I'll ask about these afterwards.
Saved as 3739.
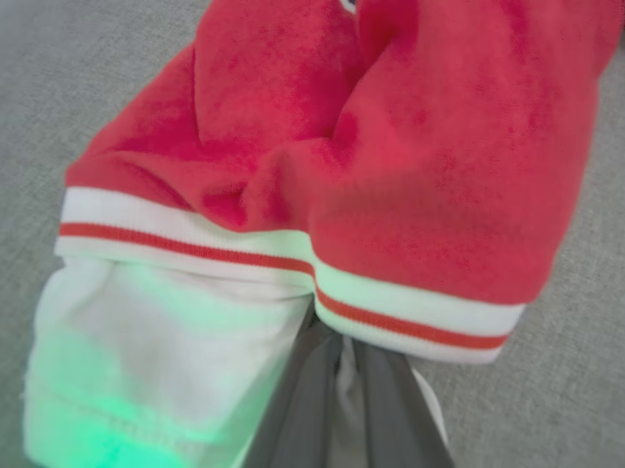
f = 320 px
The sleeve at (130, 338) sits 4 inches from the camera.
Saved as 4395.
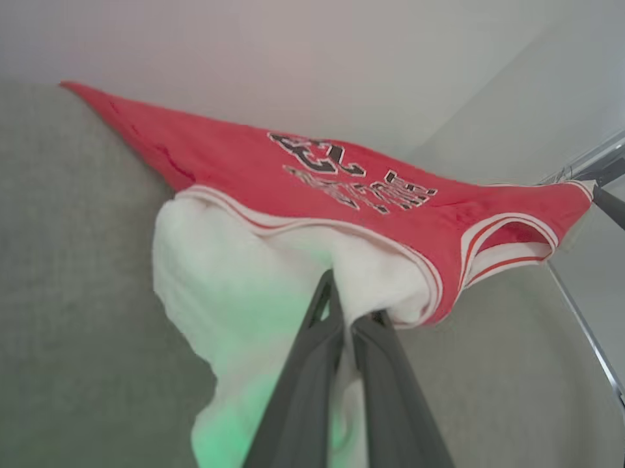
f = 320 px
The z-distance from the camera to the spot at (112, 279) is 7 inches.
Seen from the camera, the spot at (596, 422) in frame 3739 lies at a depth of 3 inches.
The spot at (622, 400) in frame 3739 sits 3 inches from the camera.
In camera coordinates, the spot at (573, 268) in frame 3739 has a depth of 4 inches.
